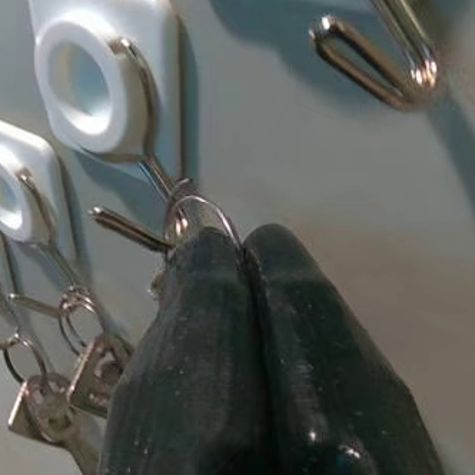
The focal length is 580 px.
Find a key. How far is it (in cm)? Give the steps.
Pixel: (105, 359)
Edge pixels: (84, 409), (114, 336)
Size in the image = √((114 - 84)² + (409 - 336)²) = 79 px
True size ≈ 2.2 cm
Distance from the camera = focal length × true size / size in the image = 580 × 2.2 / 79 = 16.2 cm
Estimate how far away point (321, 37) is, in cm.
8.1
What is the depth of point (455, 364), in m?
0.094
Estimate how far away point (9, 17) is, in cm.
13.9
